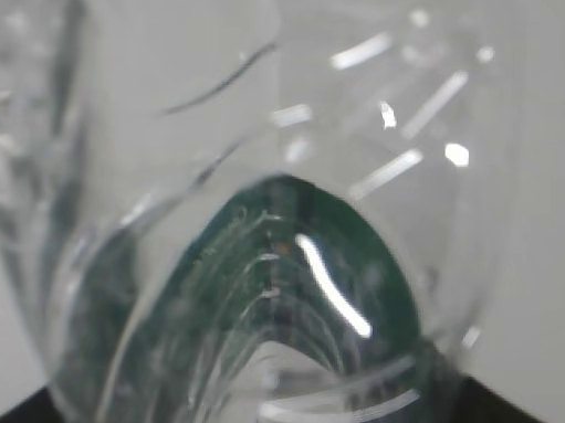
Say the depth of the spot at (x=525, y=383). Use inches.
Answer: 10.9 in.
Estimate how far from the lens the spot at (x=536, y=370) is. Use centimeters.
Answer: 27.7 cm.
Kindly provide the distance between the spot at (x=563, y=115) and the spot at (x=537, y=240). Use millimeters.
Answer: 64 mm.
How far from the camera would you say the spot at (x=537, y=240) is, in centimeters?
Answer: 28.1 cm.
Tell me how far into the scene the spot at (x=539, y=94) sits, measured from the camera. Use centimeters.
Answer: 28.6 cm.
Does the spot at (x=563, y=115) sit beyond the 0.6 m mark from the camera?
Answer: Nope.
